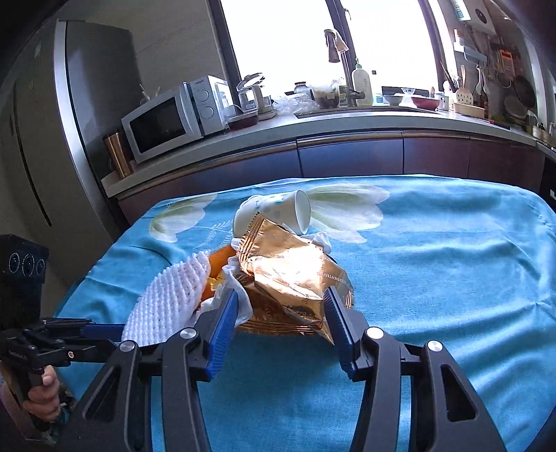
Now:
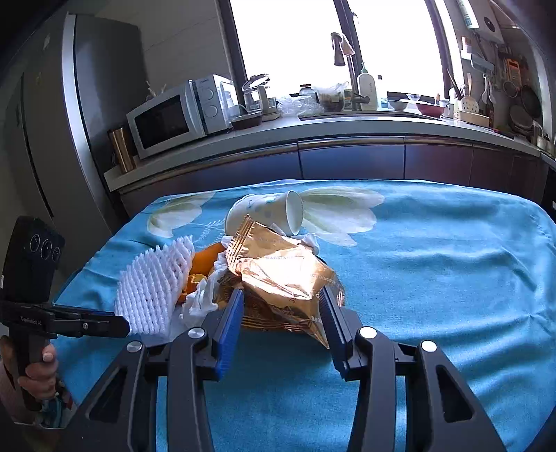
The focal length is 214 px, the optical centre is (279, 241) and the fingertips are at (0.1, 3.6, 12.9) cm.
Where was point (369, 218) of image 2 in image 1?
[376, 214]
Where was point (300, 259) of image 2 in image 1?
[311, 258]
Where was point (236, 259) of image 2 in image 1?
[247, 257]
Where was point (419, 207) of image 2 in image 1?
[423, 201]
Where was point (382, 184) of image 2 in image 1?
[386, 180]
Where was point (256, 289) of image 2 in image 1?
[269, 289]
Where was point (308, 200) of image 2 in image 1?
[314, 198]
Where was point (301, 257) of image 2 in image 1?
[312, 256]
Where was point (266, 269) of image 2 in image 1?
[278, 269]
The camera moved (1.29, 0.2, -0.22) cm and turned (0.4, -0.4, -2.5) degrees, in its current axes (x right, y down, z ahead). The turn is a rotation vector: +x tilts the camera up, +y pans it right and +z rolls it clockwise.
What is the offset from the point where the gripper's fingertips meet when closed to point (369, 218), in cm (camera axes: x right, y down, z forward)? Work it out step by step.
Same point in image 1: (376, 214)
Lens distortion: too large to triangulate
Estimated depth ≈ 25.6 cm
Right of the camera ≈ 11.5 cm
Down from the camera ≈ -2.9 cm
From the fingertips = (right, down, depth) − fingertips = (11.5, -2.9, 25.6) − (0.1, 3.6, 12.9) = (11.4, -6.5, 12.7) cm
Is that point where the fingertips would close? no
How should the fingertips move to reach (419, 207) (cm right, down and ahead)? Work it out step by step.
Same point in image 1: (423, 201)
Lens distortion: too large to triangulate
Estimated depth ≈ 24.5 cm
Right of the camera ≈ 19.1 cm
Down from the camera ≈ -4.7 cm
From the fingertips = (right, down, depth) − fingertips = (19.1, -4.7, 24.5) − (0.1, 3.6, 12.9) = (19.0, -8.3, 11.6) cm
Is that point where the fingertips would close? no
